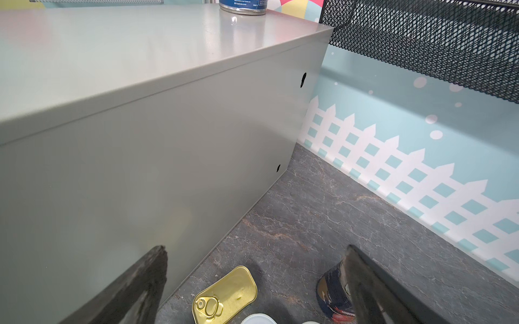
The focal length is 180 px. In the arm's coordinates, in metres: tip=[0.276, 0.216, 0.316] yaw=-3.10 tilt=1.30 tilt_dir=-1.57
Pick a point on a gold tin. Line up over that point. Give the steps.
Gold tin: at (220, 301)
Where the gripper would land: below the picture
Error right in the picture ≈ -0.020 m
Error up in the picture ≈ 0.031 m
Picture right, in the arm's axes = (cos(yaw), sin(yaw)) = (cos(-3.10), sin(-3.10)) = (-0.999, -0.042)
Picture up, in the arm's axes = (-sin(yaw), cos(yaw)) = (0.042, -0.999)
Move = error right × picture right + error up × picture up = -0.020 × (-0.999, -0.042) + 0.031 × (0.042, -0.999) = (0.021, -0.030) m
Goal = tip + move = (0.276, 0.216) + (0.021, -0.030) = (0.297, 0.186) m
Length of the move = √(0.021² + (-0.030)²) = 0.037 m
Lined up before moving (within 0.02 m)? 0.037 ≥ 0.02, so no
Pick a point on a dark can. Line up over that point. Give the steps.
Dark can: at (332, 290)
Where the gripper would land: below the picture
Error right in the picture ≈ 0.159 m
Error up in the picture ≈ 0.041 m
Picture right, in the arm's axes = (cos(yaw), sin(yaw)) = (cos(-3.10), sin(-3.10)) = (-0.999, -0.042)
Picture up, in the arm's axes = (-sin(yaw), cos(yaw)) = (0.042, -0.999)
Move = error right × picture right + error up × picture up = 0.159 × (-0.999, -0.042) + 0.041 × (0.042, -0.999) = (-0.157, -0.048) m
Goal = tip + move = (0.276, 0.216) + (-0.157, -0.048) = (0.119, 0.168) m
Length of the move = √((-0.157)² + (-0.048)²) = 0.164 m
Lined up before moving (within 0.02 m)? 0.164 ≥ 0.02, so no
